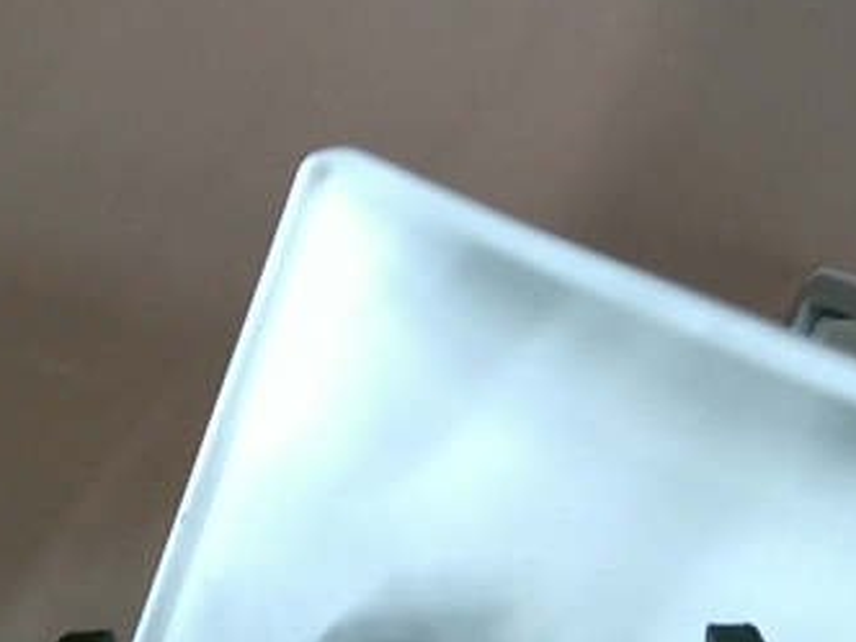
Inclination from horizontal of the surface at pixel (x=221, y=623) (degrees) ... 3
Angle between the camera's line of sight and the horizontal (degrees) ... 79
